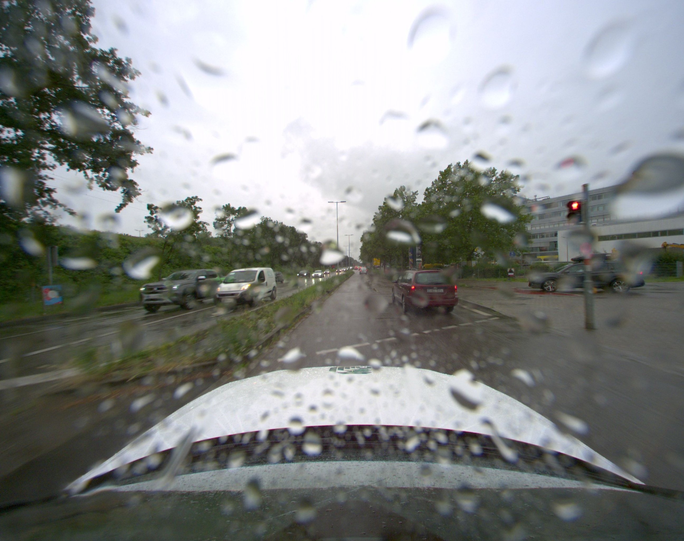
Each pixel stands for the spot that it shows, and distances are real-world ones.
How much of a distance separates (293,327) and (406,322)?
3.13 meters

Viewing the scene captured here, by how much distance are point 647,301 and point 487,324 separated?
27.1 ft

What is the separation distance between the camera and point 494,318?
7.62 meters

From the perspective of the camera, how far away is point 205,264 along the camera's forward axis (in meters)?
40.0

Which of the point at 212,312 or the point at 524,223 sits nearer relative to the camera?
the point at 212,312

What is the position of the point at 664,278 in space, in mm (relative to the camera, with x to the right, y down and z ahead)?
(23296, 677, 18753)

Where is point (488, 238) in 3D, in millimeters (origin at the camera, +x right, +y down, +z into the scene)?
(17893, -3772, 32249)

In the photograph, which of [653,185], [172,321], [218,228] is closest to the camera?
[172,321]

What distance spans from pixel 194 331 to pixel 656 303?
15.3 meters

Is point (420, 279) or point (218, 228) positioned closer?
point (420, 279)

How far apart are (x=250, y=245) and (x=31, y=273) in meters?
19.0

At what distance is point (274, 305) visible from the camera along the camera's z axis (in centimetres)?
914

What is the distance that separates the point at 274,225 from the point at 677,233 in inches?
3484

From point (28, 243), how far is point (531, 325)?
20582mm

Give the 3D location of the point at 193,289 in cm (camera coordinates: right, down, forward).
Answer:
(-708, 92, 1184)

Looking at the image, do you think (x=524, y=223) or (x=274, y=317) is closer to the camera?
(x=274, y=317)

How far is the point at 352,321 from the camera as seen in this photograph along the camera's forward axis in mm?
7326

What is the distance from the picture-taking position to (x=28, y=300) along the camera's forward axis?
14.9 m

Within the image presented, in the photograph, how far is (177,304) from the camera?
36.2 ft

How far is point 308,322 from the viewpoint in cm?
725

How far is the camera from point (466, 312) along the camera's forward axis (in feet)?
24.8

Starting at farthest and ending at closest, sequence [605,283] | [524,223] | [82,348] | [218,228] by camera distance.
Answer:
1. [218,228]
2. [524,223]
3. [605,283]
4. [82,348]

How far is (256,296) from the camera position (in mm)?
11145
